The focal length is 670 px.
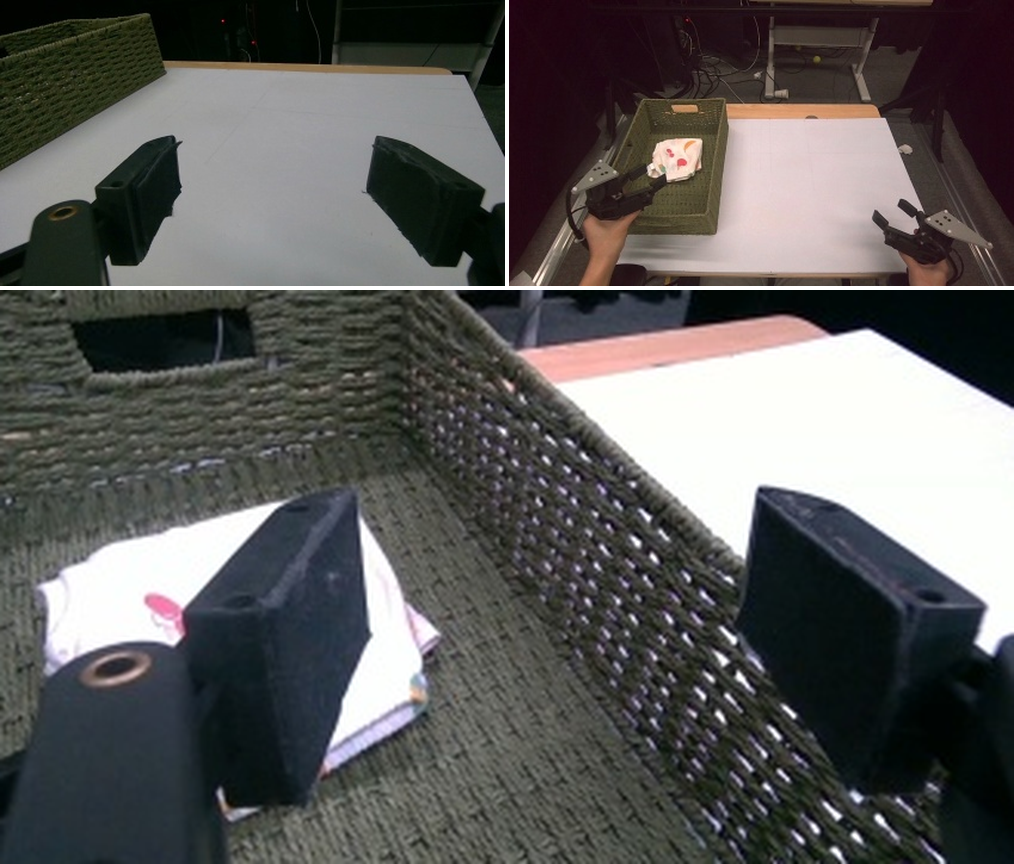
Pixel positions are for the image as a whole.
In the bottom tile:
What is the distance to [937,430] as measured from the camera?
0.554 m

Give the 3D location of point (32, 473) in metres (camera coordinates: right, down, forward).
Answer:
(-0.245, -0.053, 0.348)

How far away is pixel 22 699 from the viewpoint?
0.275 m

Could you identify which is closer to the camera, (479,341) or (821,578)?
(821,578)

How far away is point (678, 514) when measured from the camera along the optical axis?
0.225 meters

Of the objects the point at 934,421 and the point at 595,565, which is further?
the point at 934,421

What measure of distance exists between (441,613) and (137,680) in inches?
10.37

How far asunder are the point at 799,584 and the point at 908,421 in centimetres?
56.8

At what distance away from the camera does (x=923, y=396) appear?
0.601 metres

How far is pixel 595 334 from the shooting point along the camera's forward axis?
7.462ft

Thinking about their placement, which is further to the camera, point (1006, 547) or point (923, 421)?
point (923, 421)

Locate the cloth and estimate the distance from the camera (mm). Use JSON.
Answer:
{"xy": [121, 594], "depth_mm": 282}

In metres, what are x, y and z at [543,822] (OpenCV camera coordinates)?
(0.015, 0.096, 0.260)

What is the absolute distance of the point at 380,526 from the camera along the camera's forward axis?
1.236 ft

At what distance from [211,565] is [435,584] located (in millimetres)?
107

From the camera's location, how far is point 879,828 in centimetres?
18.8

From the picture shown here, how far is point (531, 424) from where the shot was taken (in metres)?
0.294

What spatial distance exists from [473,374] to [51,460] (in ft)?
0.731

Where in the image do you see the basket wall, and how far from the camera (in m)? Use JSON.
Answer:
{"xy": [547, 520], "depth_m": 0.305}
